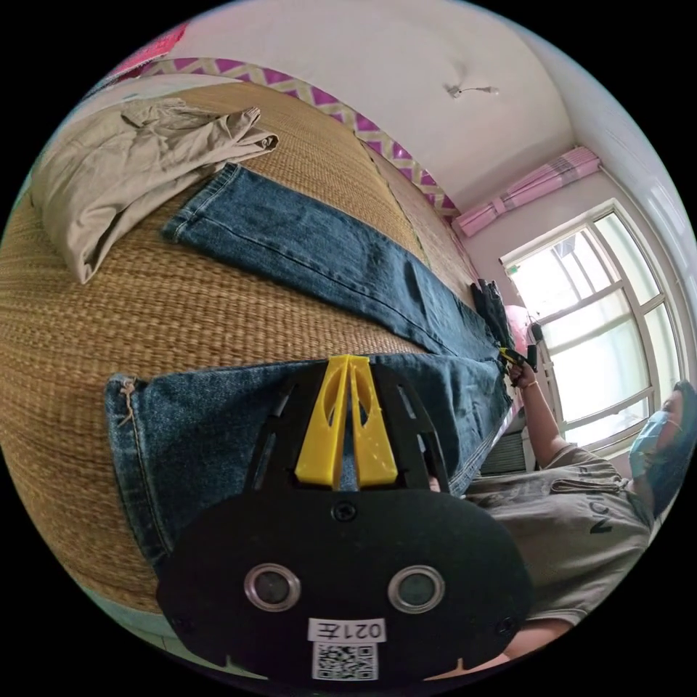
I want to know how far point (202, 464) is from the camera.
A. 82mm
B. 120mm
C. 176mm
A.

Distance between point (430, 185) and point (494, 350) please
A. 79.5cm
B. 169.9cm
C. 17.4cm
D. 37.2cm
B.

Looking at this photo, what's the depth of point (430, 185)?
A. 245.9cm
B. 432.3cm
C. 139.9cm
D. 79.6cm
C.

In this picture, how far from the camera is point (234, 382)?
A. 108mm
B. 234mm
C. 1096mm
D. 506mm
A.

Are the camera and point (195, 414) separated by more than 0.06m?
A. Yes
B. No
A.

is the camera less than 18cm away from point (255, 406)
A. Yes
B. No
A.

